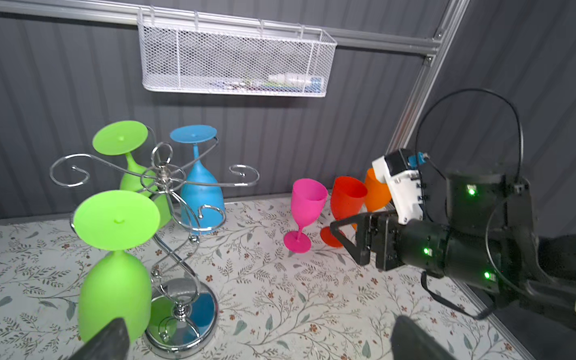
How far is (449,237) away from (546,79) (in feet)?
1.67

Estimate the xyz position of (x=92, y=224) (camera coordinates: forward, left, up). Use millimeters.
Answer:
(236, 183, -39)

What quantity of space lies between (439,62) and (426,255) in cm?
67.1

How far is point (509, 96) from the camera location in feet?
2.22

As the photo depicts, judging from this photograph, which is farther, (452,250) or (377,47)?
(377,47)

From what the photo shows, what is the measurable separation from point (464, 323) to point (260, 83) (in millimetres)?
671

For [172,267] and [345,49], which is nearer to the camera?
[172,267]

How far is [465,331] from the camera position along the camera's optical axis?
63.7 cm

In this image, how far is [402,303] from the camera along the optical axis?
66.0 cm

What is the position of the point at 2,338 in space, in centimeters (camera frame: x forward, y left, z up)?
(42.7, 50.0, -26.0)

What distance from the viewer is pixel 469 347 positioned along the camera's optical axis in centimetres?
60.9

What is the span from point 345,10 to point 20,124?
785 mm

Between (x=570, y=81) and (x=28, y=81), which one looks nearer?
(x=28, y=81)

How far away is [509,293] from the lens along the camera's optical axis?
0.969ft

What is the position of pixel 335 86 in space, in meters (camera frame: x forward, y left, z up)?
(0.780, -0.127, 0.245)

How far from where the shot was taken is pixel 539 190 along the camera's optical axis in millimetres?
642

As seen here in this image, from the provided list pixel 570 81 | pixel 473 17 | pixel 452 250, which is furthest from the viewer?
pixel 473 17

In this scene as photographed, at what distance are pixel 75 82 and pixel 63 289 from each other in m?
0.41

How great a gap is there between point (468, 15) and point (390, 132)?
1.126 ft

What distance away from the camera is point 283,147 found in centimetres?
83.2

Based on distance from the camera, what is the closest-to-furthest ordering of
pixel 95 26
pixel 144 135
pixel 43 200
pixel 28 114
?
pixel 144 135 → pixel 95 26 → pixel 28 114 → pixel 43 200

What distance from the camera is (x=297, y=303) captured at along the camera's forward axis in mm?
606

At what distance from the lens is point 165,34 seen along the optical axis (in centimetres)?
44.9
